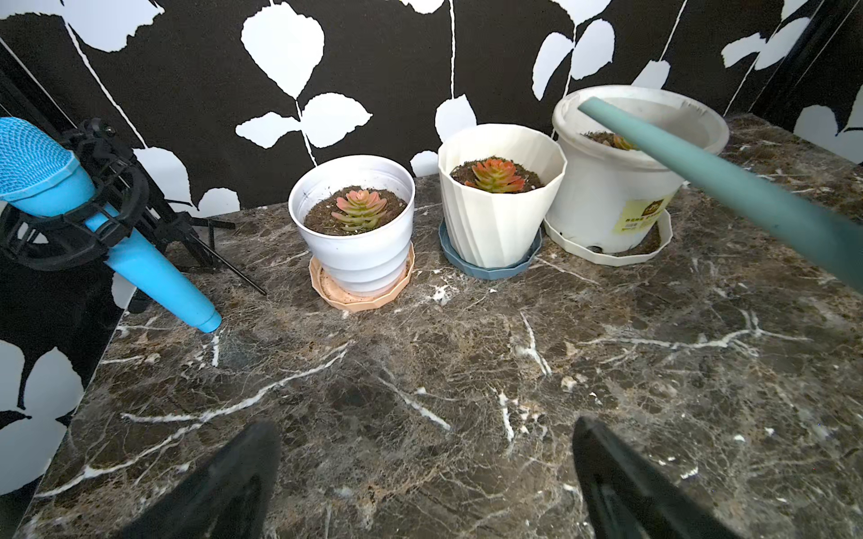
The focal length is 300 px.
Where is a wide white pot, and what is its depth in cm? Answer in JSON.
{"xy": [364, 261], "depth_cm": 30.2}
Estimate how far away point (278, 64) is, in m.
0.41
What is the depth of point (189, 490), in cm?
6.5
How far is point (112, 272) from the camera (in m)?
0.44
